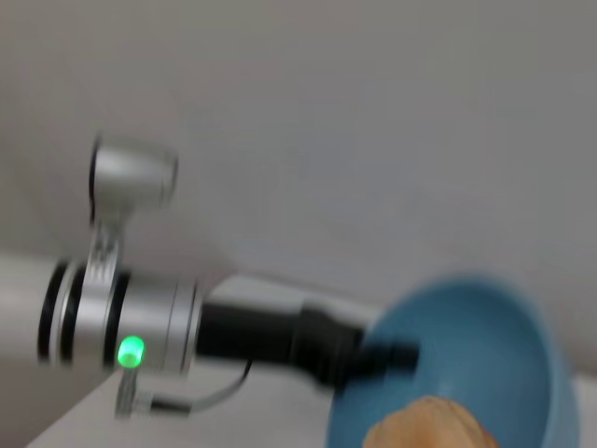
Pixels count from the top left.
Depth difference? the spot at pixel column 23, row 422 vs. the spot at pixel column 312, row 342.
Answer: 98.2 centimetres
Between the spot at pixel column 79, row 434 and the spot at pixel column 411, row 307, what's the distance?
Answer: 50.2 centimetres
How far away does the spot at pixel column 311, row 417 sit from the point where this was shot?
Answer: 56.3 centimetres
